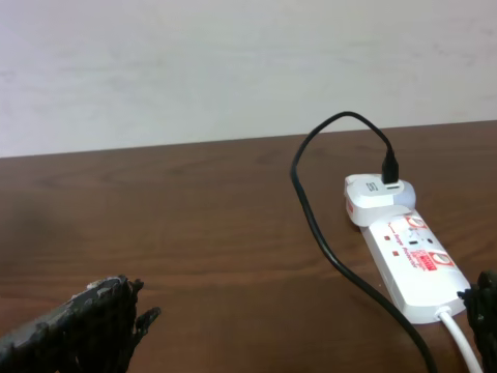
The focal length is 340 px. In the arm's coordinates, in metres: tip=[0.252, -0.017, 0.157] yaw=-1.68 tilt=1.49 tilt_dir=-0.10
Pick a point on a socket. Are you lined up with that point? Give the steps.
Socket: at (412, 264)
Where the gripper would land, going straight down: below the picture
Offset right in the picture ~ 0.093 m
Offset up in the picture ~ 0.156 m
Picture right, in the arm's axes = (cos(yaw), sin(yaw)) = (cos(-1.68), sin(-1.68)) = (-0.109, -0.994)
Picture up, in the arm's axes = (-sin(yaw), cos(yaw)) = (0.994, -0.109)
Move = offset right * picture right + offset up * picture up = 0.093 * (-0.109, -0.994) + 0.156 * (0.994, -0.109) = (0.145, -0.109) m
Goal = tip + move = (0.252, -0.017) + (0.145, -0.109) = (0.397, -0.126) m
Distance to move = sqrt(0.145**2 + (-0.109)**2) = 0.181 m
Lined up (within 0.02 m)? 0.181 >= 0.02, so no
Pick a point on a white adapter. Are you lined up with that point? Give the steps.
White adapter: at (377, 197)
Where the gripper would land, going straight down: below the picture
Offset right in the picture ~ 0.075 m
Offset up in the picture ~ 0.226 m
Picture right, in the arm's axes = (cos(yaw), sin(yaw)) = (cos(-1.68), sin(-1.68)) = (-0.109, -0.994)
Picture up, in the arm's axes = (-sin(yaw), cos(yaw)) = (0.994, -0.109)
Move = offset right * picture right + offset up * picture up = 0.075 * (-0.109, -0.994) + 0.226 * (0.994, -0.109) = (0.216, -0.099) m
Goal = tip + move = (0.252, -0.017) + (0.216, -0.099) = (0.468, -0.116) m
Distance to move = sqrt(0.216**2 + (-0.099)**2) = 0.238 m
Lined up (within 0.02 m)? 0.238 >= 0.02, so no
